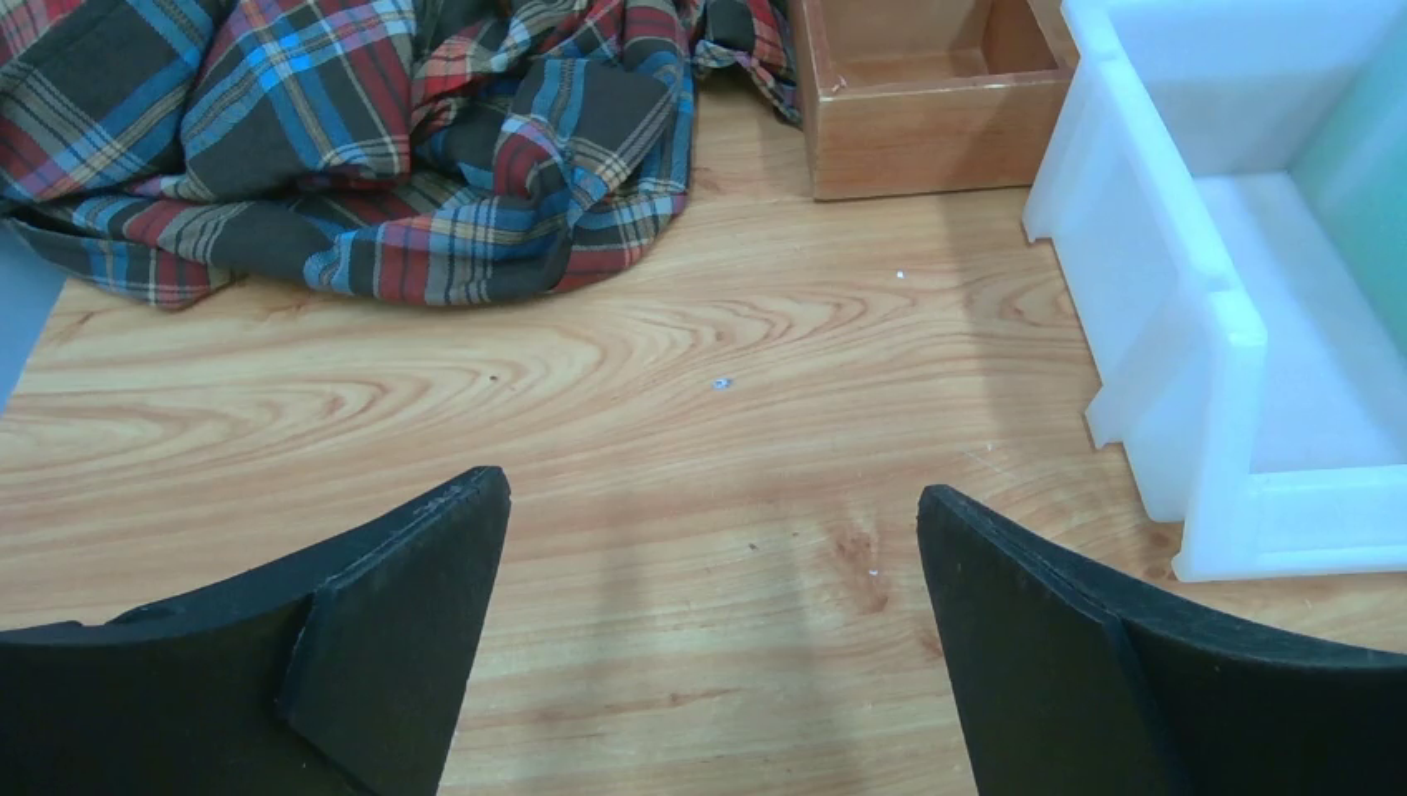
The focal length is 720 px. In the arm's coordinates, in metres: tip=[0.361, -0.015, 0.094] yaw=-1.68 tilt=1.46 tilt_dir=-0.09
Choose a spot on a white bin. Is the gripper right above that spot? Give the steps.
White bin: pixel (1248, 405)
Where the gripper would land: (743, 615)
Offset right in the image ≈ 0.123 m
Offset up in the image ≈ 0.028 m
Image right, in the arm's axes = (cos(yaw), sin(yaw)) = (cos(-1.68), sin(-1.68)) = (-0.109, -0.994)
Image up, in the arm's axes = (-sin(yaw), cos(yaw)) = (0.994, -0.109)
Move = offset right · image right + offset up · image up = 0.123 · (-0.109, -0.994) + 0.028 · (0.994, -0.109) = (0.014, -0.125) m
New position = tip + move = (0.361, -0.015) + (0.014, -0.125) = (0.375, -0.140) m
Distance to move = √(0.014² + (-0.125)²) = 0.126 m
Lined up (within 0.02 m)? 0.126 ≥ 0.02, so no
